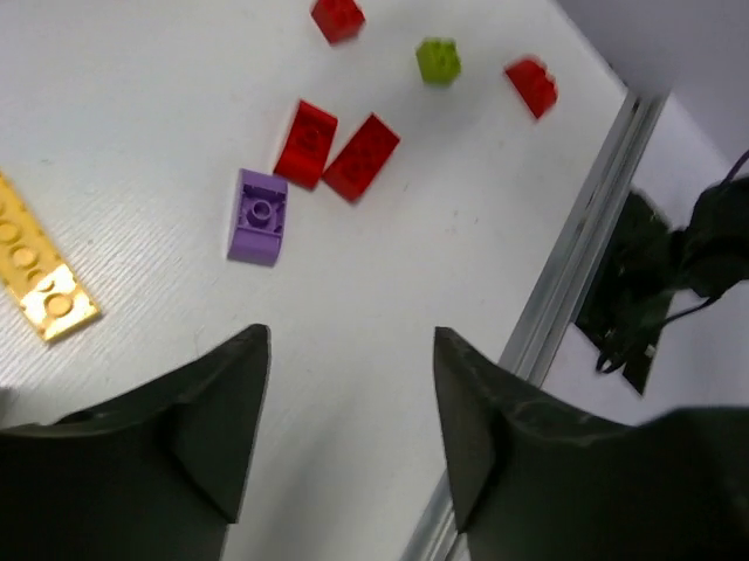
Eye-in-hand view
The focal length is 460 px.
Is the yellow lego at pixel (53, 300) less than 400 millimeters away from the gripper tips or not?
yes
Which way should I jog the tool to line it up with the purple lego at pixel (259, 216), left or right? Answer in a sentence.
With respect to the fingers, the purple lego at pixel (259, 216) is located on the left.
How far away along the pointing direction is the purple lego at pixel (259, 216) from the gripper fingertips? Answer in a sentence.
Only counting the approach direction, the purple lego at pixel (259, 216) is forward of the fingertip plane by 5.9 inches.
